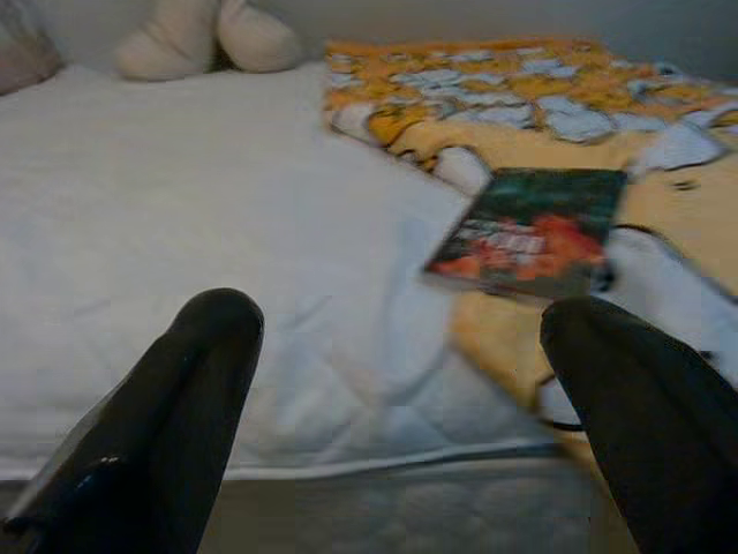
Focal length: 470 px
* **depth reading for the book near (531, 230) (millimeters):** 427
* **Euclidean the book near (531, 230)–the spot at (368, 83) (millimeters):** 695
* **the spot at (318, 463) camera distance (millimeters):** 348
* **direct distance the spot at (44, 268)–the spot at (318, 463) (millimeters):** 327
* **the spot at (368, 83) depth estimate (millimeters):** 995
* **front-most of the spot at (619, 479), the spot at (354, 254):** spot at (619, 479)
* **the spot at (201, 368) vs the spot at (614, 196) farther:** spot at (614, 196)
